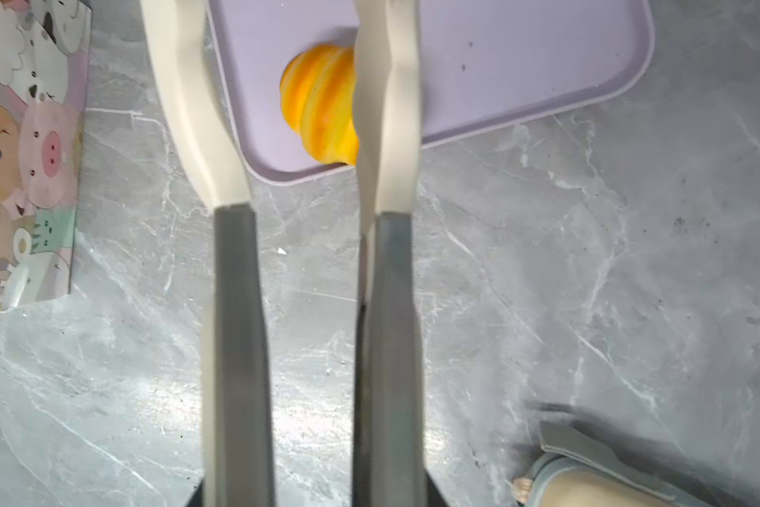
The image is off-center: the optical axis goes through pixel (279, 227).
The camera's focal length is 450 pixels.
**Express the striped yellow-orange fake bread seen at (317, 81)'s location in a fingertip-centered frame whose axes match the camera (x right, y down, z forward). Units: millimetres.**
3, -127, 165

